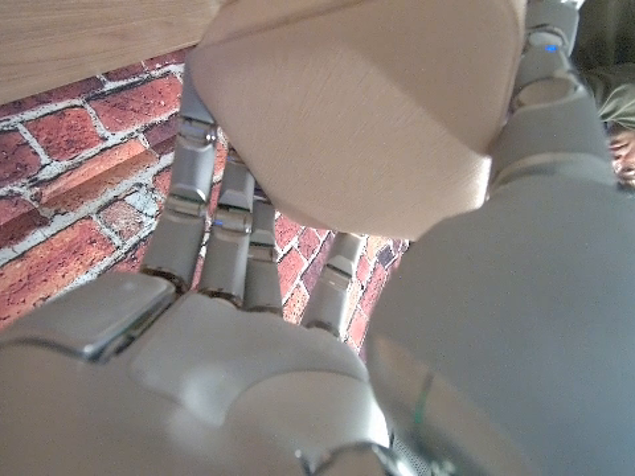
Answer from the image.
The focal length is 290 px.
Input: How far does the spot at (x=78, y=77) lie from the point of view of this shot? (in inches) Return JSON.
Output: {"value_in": 16.8}
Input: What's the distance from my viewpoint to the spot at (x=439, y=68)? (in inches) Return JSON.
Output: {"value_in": 2.9}
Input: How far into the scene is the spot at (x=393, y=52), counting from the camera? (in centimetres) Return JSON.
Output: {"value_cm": 7.5}
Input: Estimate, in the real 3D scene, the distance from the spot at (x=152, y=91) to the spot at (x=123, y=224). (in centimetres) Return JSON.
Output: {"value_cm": 25.0}
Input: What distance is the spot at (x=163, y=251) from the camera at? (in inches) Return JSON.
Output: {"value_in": 3.5}
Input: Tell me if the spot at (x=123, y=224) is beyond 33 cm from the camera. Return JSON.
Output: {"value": true}
